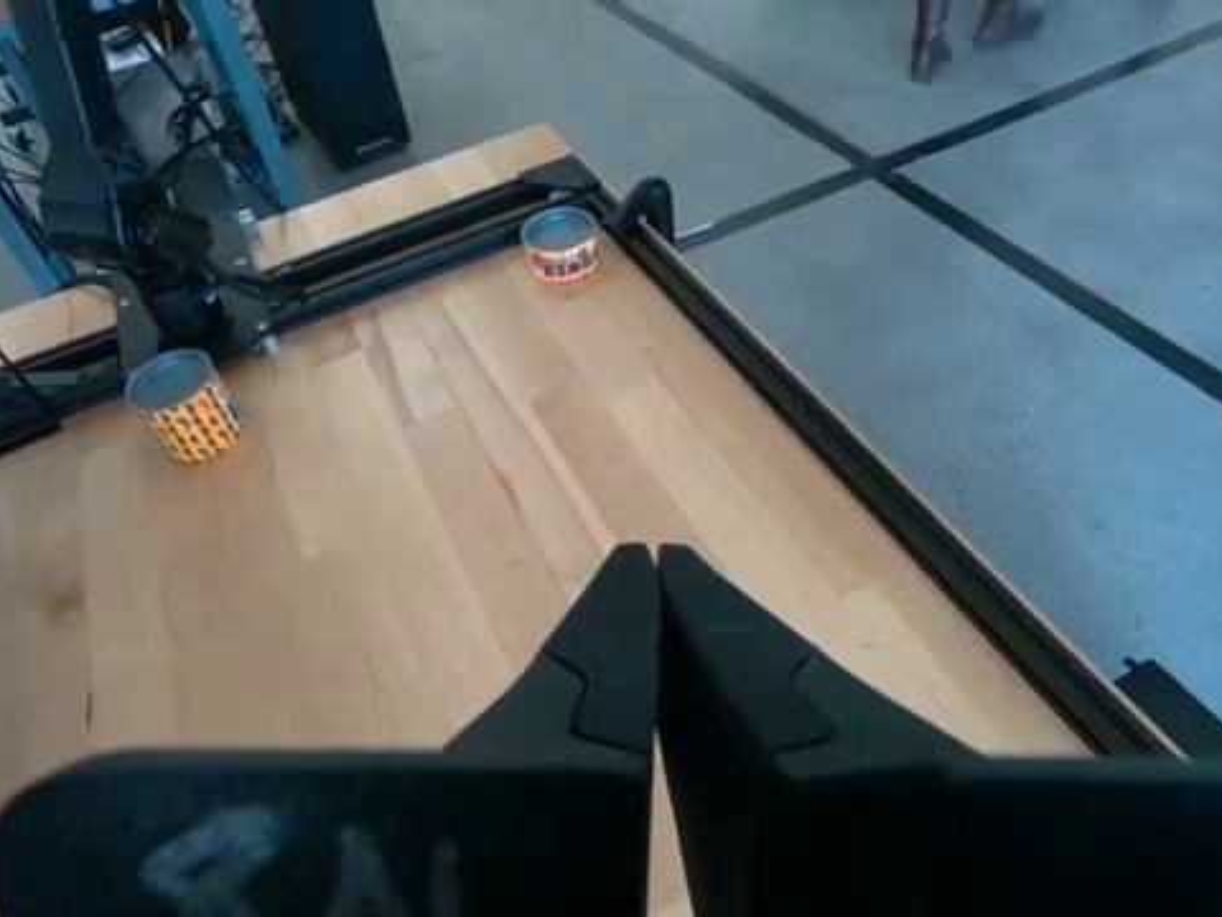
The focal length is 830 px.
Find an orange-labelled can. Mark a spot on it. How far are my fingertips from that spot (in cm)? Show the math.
Where the fingertips would meet: pixel (648, 590), depth ≈ 10.9 cm
Orange-labelled can: pixel (187, 411), depth ≈ 59.4 cm
Forward = object depth - fingertip depth = 59.4 - 10.9 = 48.5 cm
Right of the fingertips ≈ -28.5 cm
Down from the fingertips ≈ -4.6 cm
Total distance = √(forward² + right² + down²) = √(48.5² + (-28.5)² + (-4.6)²) = 56.4 cm
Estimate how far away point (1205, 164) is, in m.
2.107
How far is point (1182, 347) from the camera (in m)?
1.698
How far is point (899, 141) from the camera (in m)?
2.362
